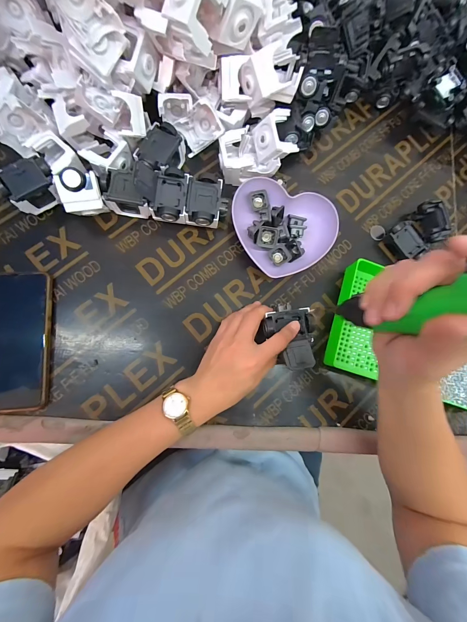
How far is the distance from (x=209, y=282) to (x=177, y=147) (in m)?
0.178

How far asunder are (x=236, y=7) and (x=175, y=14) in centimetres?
6.5

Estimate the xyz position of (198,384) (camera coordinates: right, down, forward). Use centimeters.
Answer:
(-4.0, 8.3, 29.9)

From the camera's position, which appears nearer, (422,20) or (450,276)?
(450,276)

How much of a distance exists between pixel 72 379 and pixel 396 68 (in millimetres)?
627

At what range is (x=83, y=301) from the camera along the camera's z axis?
33.3 centimetres

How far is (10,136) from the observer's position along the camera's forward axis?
33.1 cm

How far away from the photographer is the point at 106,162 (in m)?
0.327

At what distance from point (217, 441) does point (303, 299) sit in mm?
217

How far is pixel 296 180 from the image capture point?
0.403m

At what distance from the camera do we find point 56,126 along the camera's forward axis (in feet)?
1.064

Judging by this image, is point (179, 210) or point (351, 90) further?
point (351, 90)

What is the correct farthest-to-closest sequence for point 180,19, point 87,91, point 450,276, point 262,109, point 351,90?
point 351,90, point 262,109, point 87,91, point 180,19, point 450,276

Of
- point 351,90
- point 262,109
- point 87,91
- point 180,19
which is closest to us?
point 180,19

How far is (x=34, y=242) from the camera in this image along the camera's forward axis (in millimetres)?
340

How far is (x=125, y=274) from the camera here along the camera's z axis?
34.8cm

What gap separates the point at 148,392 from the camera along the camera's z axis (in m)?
0.332

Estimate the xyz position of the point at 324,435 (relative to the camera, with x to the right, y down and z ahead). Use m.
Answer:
(0.118, 0.161, 0.342)

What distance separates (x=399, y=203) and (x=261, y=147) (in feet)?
0.768

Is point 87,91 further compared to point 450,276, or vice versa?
point 87,91

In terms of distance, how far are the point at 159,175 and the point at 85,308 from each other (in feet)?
0.626

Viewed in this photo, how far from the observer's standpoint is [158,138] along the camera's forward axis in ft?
1.118

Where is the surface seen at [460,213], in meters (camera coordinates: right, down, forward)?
(0.367, -0.157, 0.427)
